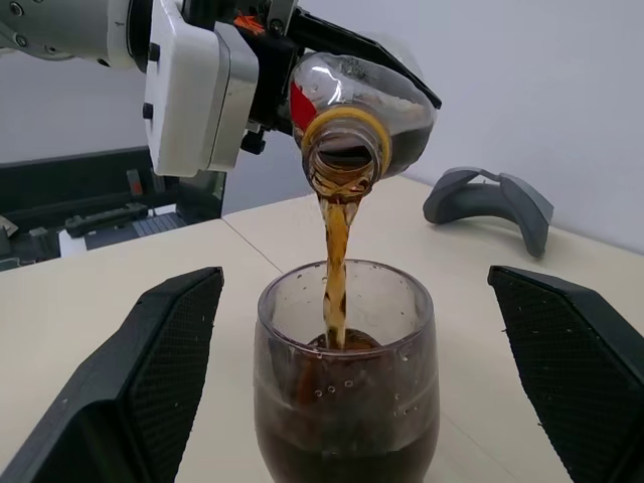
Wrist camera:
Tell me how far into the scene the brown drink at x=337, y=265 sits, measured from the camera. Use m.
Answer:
0.137 meters
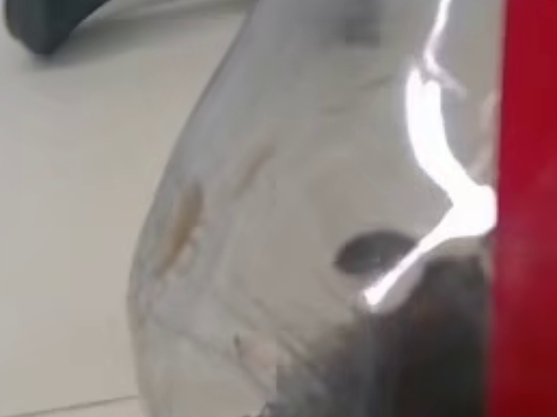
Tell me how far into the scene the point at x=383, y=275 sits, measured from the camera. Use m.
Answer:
0.134 meters
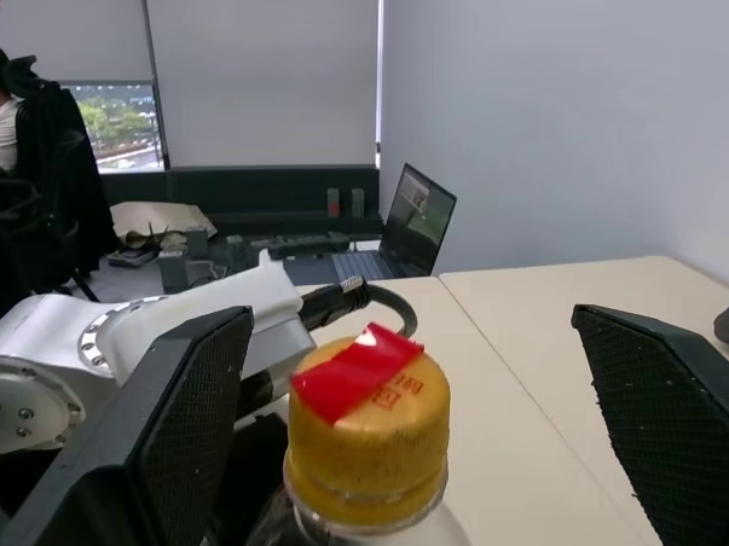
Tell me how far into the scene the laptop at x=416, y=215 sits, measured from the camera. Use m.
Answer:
0.971 meters
